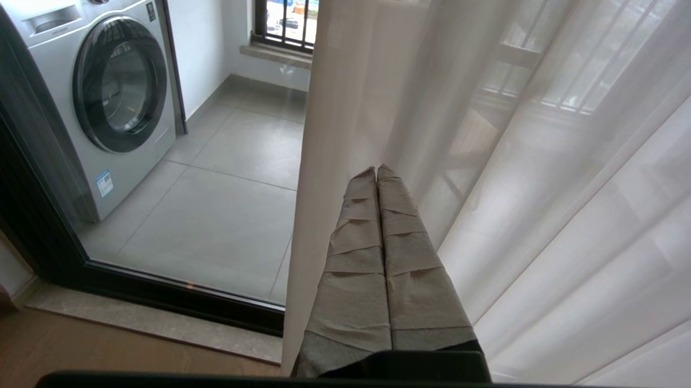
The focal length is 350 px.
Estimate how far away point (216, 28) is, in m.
1.810
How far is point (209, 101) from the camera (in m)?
1.909
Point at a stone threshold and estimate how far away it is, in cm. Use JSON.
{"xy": [140, 320], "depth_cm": 108.2}
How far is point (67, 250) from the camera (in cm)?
105.6
